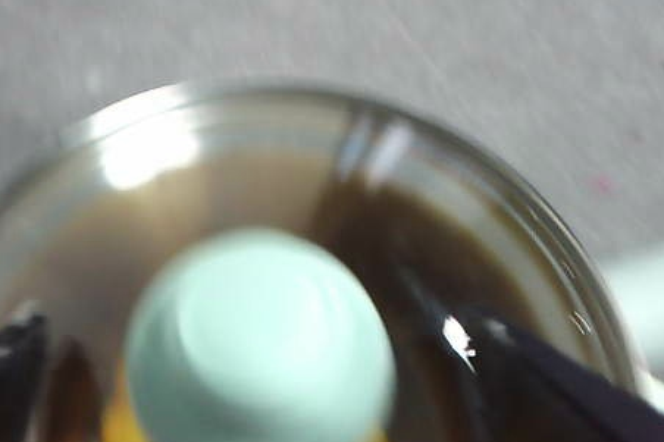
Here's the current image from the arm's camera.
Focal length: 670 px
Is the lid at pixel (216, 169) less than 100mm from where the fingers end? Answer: yes
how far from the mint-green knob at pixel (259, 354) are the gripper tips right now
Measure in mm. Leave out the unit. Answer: 22
